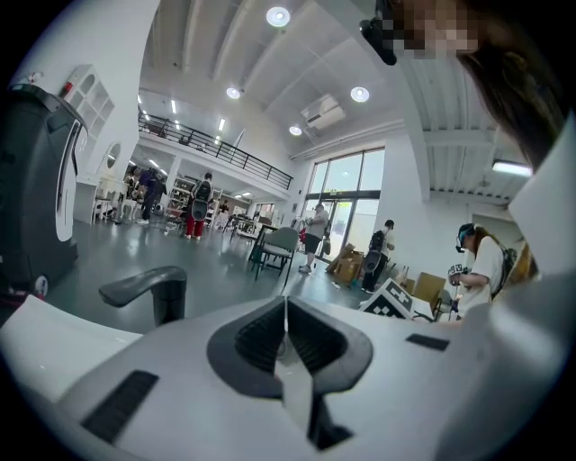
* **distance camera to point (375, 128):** 2.98 m.
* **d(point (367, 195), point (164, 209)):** 6.61 m.
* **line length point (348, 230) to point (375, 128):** 3.23 m.
